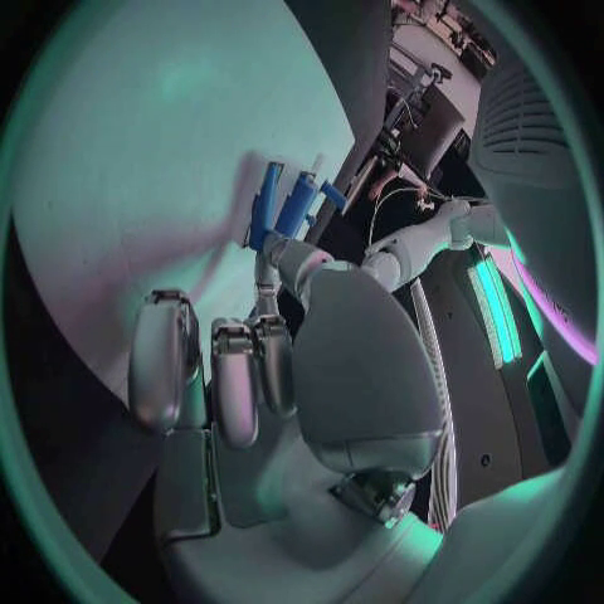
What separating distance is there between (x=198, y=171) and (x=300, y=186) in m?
0.08

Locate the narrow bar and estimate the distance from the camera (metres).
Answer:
[266, 205], 0.100 metres

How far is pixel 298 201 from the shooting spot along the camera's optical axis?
124 millimetres

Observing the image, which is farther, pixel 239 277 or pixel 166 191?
pixel 239 277

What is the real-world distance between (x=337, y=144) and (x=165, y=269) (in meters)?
0.23

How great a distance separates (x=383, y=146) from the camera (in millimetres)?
571

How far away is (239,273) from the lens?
17.3cm

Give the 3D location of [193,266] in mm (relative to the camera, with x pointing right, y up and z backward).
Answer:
(-67, 18, -96)

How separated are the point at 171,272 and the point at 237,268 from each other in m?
0.08

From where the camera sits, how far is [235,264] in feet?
0.50

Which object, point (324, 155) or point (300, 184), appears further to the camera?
point (324, 155)

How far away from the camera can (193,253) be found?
9.0 centimetres

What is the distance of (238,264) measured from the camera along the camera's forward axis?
0.16 m

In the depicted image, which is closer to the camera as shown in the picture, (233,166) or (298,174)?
(233,166)

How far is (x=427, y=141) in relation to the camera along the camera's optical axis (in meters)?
0.90

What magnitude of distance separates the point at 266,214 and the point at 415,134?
166.2 centimetres

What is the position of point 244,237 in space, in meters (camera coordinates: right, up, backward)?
(-0.039, 0.038, -0.118)

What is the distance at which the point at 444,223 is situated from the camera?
0.36 metres
